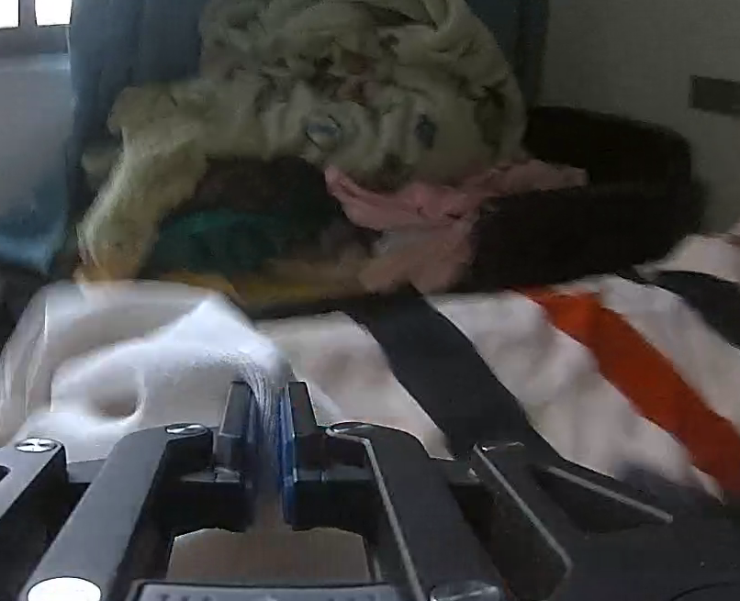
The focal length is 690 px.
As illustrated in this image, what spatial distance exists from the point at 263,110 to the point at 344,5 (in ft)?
0.889

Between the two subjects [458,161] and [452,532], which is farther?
[458,161]

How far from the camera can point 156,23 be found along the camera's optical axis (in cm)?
134.7

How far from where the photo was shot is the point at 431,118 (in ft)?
4.143

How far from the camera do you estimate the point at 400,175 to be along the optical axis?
126.4cm

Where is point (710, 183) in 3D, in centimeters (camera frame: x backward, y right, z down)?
(-144.3, 82.2, -24.5)

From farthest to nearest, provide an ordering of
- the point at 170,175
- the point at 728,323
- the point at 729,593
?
1. the point at 170,175
2. the point at 728,323
3. the point at 729,593

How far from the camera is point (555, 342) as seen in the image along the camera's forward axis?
0.598m

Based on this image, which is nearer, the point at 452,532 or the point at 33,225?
the point at 452,532

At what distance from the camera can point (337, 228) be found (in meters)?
1.244

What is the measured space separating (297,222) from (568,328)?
0.714 metres

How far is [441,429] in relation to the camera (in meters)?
0.490

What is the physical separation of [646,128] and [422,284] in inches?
30.07

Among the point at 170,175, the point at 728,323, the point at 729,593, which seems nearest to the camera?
the point at 729,593

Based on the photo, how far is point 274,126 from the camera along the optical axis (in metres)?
1.255

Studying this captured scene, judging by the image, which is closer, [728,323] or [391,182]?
[728,323]

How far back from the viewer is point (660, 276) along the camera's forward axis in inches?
28.53

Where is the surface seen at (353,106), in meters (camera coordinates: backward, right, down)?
(-1.267, -0.029, -0.375)

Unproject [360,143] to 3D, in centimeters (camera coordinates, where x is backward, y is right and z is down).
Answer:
(-125.0, -1.6, -29.7)

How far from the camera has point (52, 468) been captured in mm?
84

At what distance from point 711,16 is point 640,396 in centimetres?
120.0

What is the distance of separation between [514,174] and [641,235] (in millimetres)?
277

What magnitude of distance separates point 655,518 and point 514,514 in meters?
0.019
